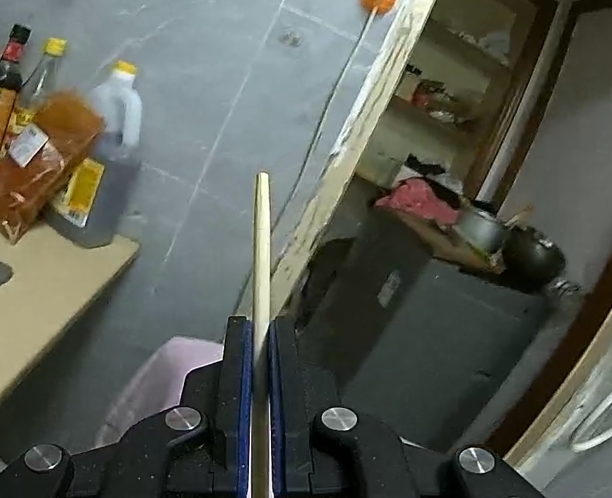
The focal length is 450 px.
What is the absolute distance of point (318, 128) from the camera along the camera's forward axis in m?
0.639

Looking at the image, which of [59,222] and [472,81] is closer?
[59,222]

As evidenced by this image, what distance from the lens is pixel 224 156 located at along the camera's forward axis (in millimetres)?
639

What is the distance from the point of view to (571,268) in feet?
3.950

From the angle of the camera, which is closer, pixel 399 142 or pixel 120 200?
pixel 120 200

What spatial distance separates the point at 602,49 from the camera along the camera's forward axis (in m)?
1.337

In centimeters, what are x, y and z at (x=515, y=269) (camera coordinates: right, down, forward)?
(63.6, 7.0, 125.7)

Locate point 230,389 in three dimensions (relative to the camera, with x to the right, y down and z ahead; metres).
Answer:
(-0.015, 0.030, 0.091)

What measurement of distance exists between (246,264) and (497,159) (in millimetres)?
1578

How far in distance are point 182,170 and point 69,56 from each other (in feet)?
0.845

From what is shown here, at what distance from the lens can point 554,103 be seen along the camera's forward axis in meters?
1.618

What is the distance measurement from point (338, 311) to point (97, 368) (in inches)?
35.16

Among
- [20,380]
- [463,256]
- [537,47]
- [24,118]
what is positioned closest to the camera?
[20,380]

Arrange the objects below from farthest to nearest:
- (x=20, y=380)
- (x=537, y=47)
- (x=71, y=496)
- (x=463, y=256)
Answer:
1. (x=537, y=47)
2. (x=463, y=256)
3. (x=20, y=380)
4. (x=71, y=496)

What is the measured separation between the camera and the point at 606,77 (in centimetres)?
128.5

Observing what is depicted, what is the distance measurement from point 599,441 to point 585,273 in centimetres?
53.2

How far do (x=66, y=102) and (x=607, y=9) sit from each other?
6.337ft

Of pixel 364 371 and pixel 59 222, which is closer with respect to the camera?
pixel 59 222

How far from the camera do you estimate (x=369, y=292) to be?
4.355 feet

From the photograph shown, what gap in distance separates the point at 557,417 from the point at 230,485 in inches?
40.73

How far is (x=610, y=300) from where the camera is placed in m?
0.837

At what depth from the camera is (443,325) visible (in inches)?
45.77

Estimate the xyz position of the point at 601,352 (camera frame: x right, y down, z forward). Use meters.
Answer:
(0.651, 0.235, 0.809)
